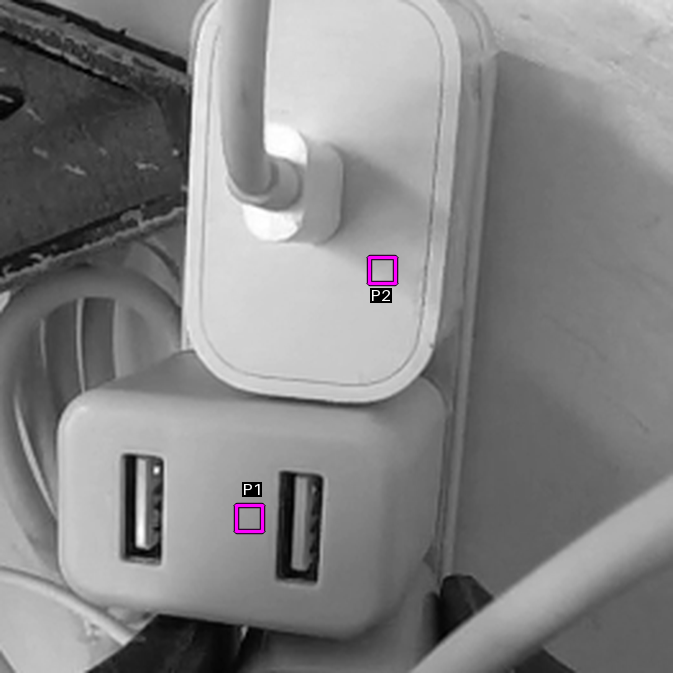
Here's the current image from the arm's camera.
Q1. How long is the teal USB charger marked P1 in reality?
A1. About 4.2 cm

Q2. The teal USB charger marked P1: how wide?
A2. About 2.5 cm

